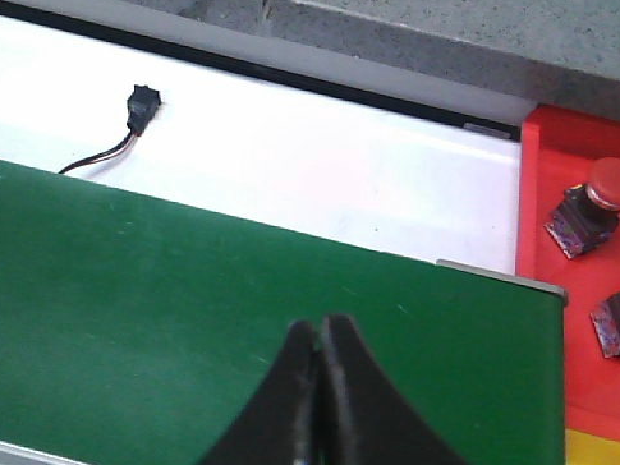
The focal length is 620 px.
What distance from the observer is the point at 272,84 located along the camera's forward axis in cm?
52.3

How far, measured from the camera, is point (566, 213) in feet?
1.448

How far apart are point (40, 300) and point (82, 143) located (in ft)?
0.565

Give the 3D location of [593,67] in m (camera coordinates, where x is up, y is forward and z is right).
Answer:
(0.117, 0.434, 0.200)

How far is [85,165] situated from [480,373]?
0.312 metres

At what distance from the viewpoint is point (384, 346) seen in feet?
1.126

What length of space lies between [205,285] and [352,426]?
28.0 cm

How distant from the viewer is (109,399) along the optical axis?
1.043ft

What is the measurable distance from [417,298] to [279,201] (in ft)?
0.482

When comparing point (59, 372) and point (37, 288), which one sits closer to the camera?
point (59, 372)

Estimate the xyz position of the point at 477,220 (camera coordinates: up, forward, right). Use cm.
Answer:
(0.9, 46.9, 12.6)

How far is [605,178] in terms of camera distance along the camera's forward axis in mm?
404

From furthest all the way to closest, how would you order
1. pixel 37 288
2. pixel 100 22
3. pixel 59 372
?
1. pixel 100 22
2. pixel 37 288
3. pixel 59 372

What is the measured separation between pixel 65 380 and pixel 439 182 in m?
0.298

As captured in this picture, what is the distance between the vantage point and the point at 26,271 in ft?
1.143

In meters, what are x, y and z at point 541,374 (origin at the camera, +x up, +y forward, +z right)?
(-0.077, 0.342, 0.125)

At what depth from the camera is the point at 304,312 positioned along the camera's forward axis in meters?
0.350

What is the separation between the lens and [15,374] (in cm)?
32.0

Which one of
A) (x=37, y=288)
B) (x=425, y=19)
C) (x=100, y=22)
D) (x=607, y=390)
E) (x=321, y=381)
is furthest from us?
(x=100, y=22)

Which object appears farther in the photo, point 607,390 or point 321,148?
point 321,148

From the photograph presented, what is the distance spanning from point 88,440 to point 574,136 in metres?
0.401

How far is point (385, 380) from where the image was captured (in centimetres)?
9.2

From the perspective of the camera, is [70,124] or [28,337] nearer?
[28,337]
